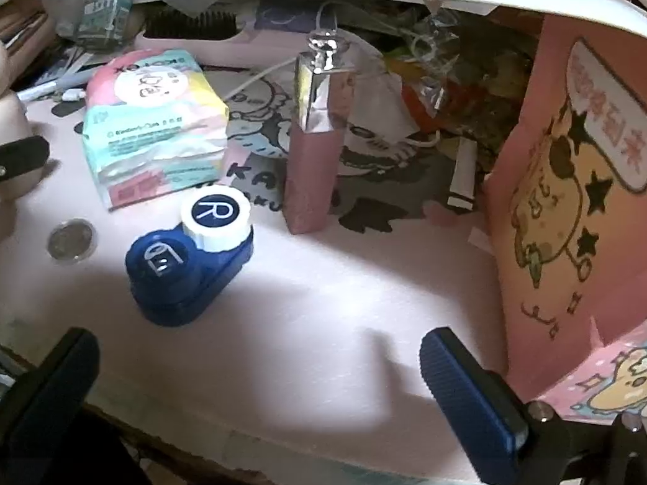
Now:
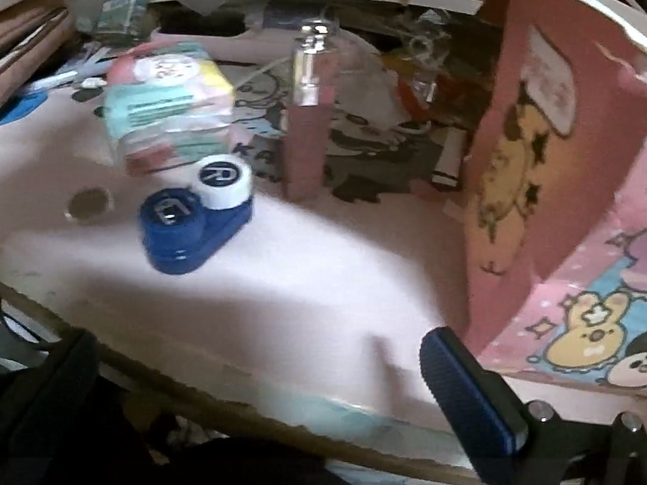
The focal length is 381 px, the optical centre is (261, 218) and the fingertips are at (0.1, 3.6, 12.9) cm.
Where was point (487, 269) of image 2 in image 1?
[530, 314]
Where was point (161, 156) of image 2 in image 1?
[148, 185]
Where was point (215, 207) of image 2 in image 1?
[212, 249]
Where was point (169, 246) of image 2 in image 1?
[162, 298]
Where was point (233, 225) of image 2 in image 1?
[232, 267]
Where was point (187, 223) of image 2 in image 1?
[181, 271]
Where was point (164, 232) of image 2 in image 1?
[156, 283]
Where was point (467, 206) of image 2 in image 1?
[500, 238]
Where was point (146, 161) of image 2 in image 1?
[132, 191]
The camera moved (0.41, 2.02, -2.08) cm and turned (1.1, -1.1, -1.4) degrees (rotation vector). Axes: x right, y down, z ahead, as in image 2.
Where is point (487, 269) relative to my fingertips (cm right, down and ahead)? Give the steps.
In image 1: (530, 314)
Lens distortion: too large to triangulate
Depth by eye ≈ 13.9 cm
Right of the camera ≈ 9.5 cm
Down from the camera ≈ 2.2 cm
Offset = (right, down, depth) − fingertips = (9.5, 2.2, 13.9) − (0.1, 3.6, 12.9) = (9.4, -1.4, 1.0) cm
Between the fingers? no
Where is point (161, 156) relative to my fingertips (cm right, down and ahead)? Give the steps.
In image 1: (148, 185)
Lens distortion: small
Without the rotation = (148, 185) rotated by (-1.1, 1.1, 1.4) degrees = (157, 190)
Shift in y = 190 − 156 = 34 px
Pixels from centre = 190 − 218 = -28 px
Depth = (focal length × move down − pixels from centre × move ahead) / shift = (381 × 2.02 − (-28) × (-2.08)) / 34 = (769.62 − 58.24) / 34 = 711.38 / 34 = 20.9 cm
Right of the camera ≈ -5.7 cm
Down from the camera ≈ -3.5 cm
Offset = (right, down, depth) − fingertips = (-5.7, -3.5, 20.9) − (0.1, 3.6, 12.9) = (-5.8, -7.1, 8.0) cm
Between the fingers? no
